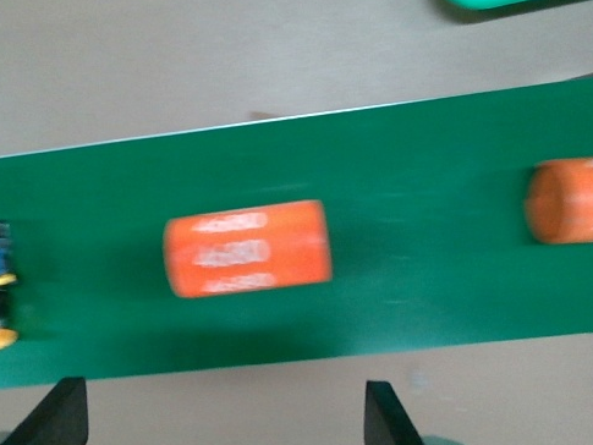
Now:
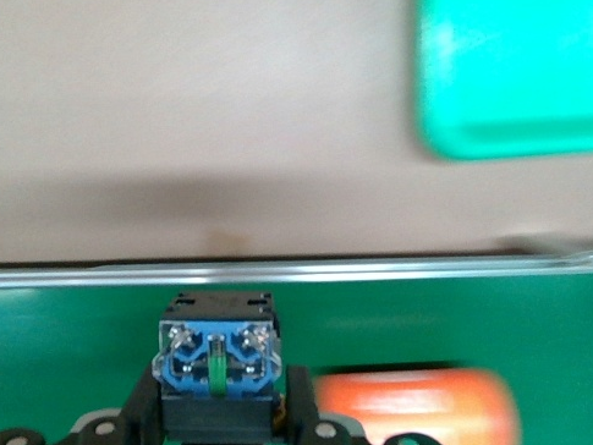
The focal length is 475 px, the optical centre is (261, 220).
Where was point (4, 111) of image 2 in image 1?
[69, 27]
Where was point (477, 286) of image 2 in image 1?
[506, 98]
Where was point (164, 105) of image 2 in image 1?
[204, 2]
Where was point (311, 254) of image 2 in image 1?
hidden
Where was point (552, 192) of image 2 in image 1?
[577, 37]
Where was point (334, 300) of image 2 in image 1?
[371, 126]
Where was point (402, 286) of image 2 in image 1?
[434, 106]
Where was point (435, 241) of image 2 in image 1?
hidden
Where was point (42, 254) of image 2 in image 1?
hidden
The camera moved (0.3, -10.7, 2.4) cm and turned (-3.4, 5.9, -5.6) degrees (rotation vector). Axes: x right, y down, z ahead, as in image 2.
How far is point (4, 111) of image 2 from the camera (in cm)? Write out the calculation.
Match in image 1: (69, 27)
Lens distortion: small
With the camera's turn undone = (69, 27) rotated by (3.4, -5.9, 5.6) degrees = (26, -39)
Parallax in y = -39 − 111 = -150 px
Pixels from centre = -39 − 220 = -259 px
Depth = (focal length × move down − pixels from centre × move ahead) / parallax = (475 × (-10.7) − (-259) × 2.4) / (-150) = (-5082.5 − (-621.6)) / (-150) = -4460.9 / (-150) = 29.7 cm
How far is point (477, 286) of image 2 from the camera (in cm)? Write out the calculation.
Match in image 1: (506, 98)
Lens distortion: small
With the camera's turn undone = (506, 98) rotated by (3.4, -5.9, 5.6) degrees = (462, 96)
Parallax in y = 96 − 286 = -190 px
Pixels from centre = 96 − 220 = -124 px
Depth = (focal length × move down − pixels from centre × move ahead) / parallax = (475 × (-10.7) − (-124) × 2.4) / (-190) = (-5082.5 − (-297.6)) / (-190) = -4784.9 / (-190) = 25.2 cm
